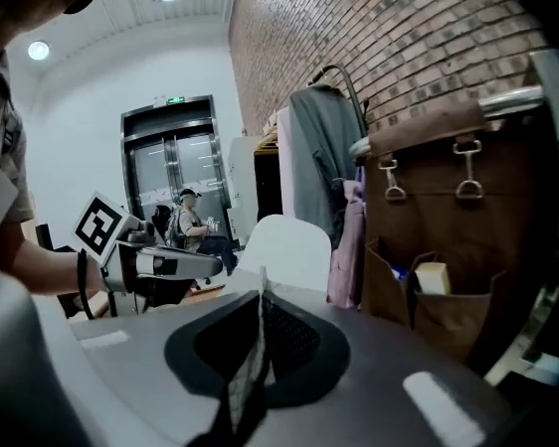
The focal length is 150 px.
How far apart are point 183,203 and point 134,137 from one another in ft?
6.818

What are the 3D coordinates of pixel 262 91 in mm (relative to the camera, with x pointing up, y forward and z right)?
(1688, 1531, -186)

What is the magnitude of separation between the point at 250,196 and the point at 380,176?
1.847 m

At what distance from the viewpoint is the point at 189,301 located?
1.624 feet

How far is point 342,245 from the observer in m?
0.520

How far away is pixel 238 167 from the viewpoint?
6.101 ft

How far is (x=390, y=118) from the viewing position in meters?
0.514

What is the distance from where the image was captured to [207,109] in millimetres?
2419

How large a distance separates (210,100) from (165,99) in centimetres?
92.9

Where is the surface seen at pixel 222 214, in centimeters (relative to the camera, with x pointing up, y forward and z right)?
(19.3, 295.8, -118.2)

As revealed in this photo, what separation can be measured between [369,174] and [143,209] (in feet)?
11.477

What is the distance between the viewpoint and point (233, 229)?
6.183ft

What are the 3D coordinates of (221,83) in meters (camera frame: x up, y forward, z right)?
(3.007, 2.336, -1.178)

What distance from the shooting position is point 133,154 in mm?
2030

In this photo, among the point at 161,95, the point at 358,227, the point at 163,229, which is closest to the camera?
the point at 358,227

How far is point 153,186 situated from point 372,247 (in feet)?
11.270

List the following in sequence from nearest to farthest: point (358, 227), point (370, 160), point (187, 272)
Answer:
1. point (187, 272)
2. point (370, 160)
3. point (358, 227)

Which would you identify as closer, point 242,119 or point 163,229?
point 163,229

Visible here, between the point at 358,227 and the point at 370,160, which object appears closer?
the point at 370,160

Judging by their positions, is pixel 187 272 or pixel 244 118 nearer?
pixel 187 272

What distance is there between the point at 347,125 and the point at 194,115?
10.600 feet

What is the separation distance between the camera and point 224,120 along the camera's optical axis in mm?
2523

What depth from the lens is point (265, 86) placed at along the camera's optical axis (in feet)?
4.657
